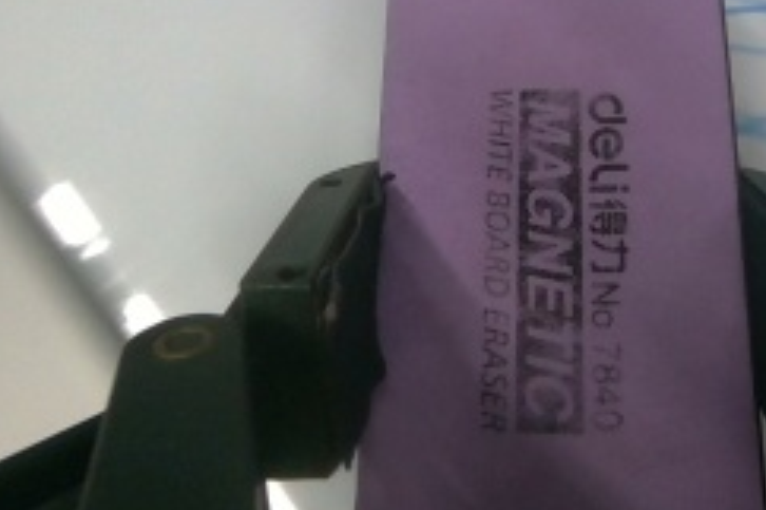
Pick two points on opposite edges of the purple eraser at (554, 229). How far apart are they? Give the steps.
Actual size: about 4.3 cm
Edge pixels: (384, 229), (739, 229)
Size in the image = 739 - 384 = 355 px
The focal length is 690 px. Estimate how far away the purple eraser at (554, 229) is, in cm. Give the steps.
Distance from the camera = focal length * actual size / size in the image = 690 * 4.3 / 355 = 8.4 cm
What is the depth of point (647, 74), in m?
0.087
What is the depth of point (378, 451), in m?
0.081
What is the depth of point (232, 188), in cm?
12.8
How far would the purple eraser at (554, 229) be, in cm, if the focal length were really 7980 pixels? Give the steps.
Distance from the camera = focal length * actual size / size in the image = 7980 * 4.3 / 355 = 96.7 cm
